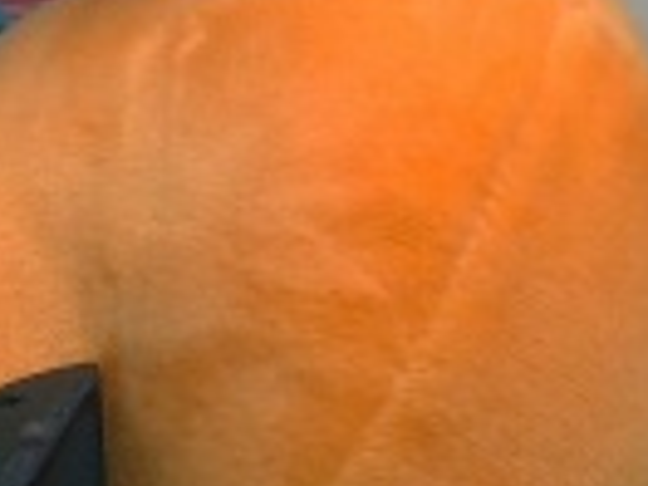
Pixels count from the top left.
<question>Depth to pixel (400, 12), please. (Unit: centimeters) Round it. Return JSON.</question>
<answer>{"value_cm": 12}</answer>
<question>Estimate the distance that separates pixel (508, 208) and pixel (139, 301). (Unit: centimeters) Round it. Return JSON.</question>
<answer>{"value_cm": 4}</answer>
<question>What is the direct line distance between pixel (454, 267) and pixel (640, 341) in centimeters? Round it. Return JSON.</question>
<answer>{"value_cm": 2}</answer>
